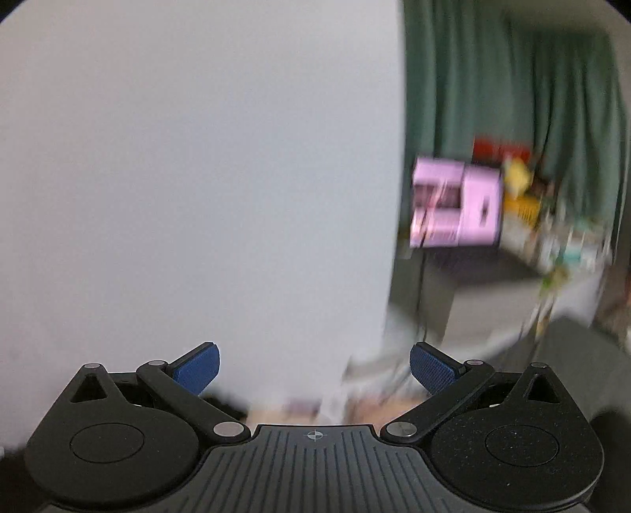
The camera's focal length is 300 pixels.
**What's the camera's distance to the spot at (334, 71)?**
It's roughly 31 cm from the lens.

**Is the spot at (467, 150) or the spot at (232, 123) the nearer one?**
That's the spot at (232, 123).

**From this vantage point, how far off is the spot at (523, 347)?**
It's 73 cm away.

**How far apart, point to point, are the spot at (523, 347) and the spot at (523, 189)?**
Roughly 72 cm.

